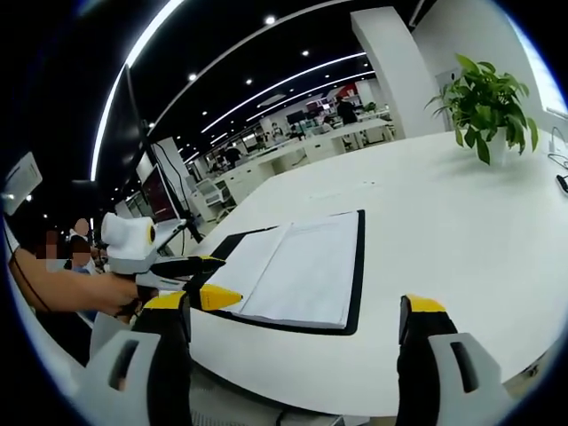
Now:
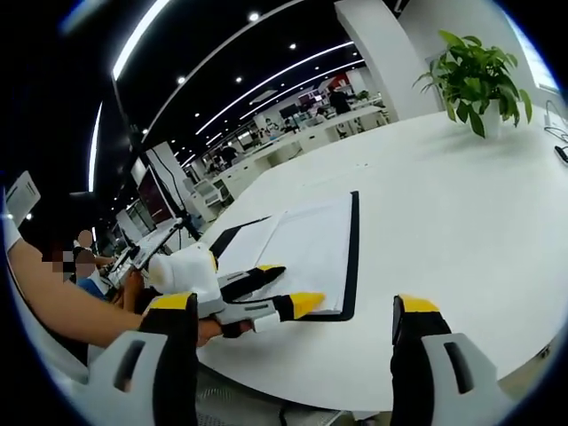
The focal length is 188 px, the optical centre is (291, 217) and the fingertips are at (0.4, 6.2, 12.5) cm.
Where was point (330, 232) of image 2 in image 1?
[337, 249]
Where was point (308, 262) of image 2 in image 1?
[314, 276]
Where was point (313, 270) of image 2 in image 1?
[319, 284]
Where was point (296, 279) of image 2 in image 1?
[303, 292]
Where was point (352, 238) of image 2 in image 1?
[358, 256]
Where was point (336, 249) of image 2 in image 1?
[342, 266]
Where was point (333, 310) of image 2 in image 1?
[337, 324]
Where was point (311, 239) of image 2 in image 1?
[318, 254]
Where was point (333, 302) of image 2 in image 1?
[338, 316]
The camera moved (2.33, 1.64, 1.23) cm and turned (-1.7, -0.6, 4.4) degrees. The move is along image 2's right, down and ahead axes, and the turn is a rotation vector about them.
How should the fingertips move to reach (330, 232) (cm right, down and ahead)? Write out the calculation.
Match in image 1: (337, 249)
Lens distortion: too large to triangulate
Depth ≈ 33.7 cm
Right of the camera ≈ 7.2 cm
Down from the camera ≈ 2.8 cm
From the fingertips = (right, down, depth) − fingertips = (7.2, 2.8, 33.7) − (0.4, 6.2, 12.5) = (6.8, -3.4, 21.2) cm
Between the fingers? no
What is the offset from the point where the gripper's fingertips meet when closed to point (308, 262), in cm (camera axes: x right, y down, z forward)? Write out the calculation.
Match in image 1: (314, 276)
Lens distortion: too large to triangulate
Depth ≈ 29.8 cm
Right of the camera ≈ 2.8 cm
Down from the camera ≈ 7.3 cm
From the fingertips = (right, down, depth) − fingertips = (2.8, 7.3, 29.8) − (0.4, 6.2, 12.5) = (2.4, 1.1, 17.3) cm
Between the fingers? no
